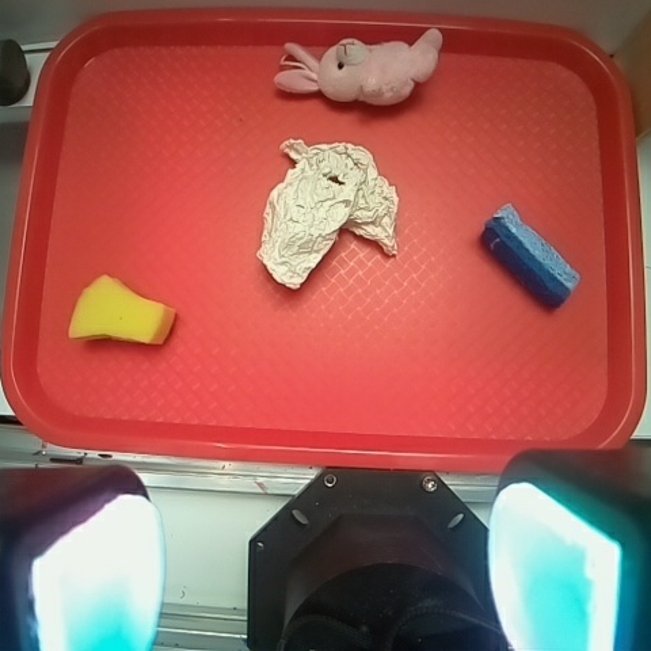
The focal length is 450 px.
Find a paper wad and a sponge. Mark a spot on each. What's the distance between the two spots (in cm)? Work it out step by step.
Paper wad: at (326, 210), depth ≈ 29.3 cm
Sponge: at (120, 312), depth ≈ 28.9 cm
Difference across the image ≈ 15.0 cm
Depth difference = 29.3 - 28.9 = 0.4 cm
Total distance = sqrt(difference across the image^2 + depth difference^2) = sqrt(15.0^2 + 0.4^2) = 15.0 cm
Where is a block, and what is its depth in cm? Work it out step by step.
Pixel: (529, 255)
Edge pixels: (490, 218), (568, 298)
Apparent size = sqrt((568 - 490)^2 + (298 - 218)^2) = 112 px
Physical size ≈ 7.3 cm
Depth = focal length * physical size / apparent size = 450 * 7.3 / 112 = 29.3 cm
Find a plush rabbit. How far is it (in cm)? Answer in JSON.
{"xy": [360, 69], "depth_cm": 29.7}
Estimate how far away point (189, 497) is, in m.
0.30
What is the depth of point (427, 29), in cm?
30.3
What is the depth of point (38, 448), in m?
0.31
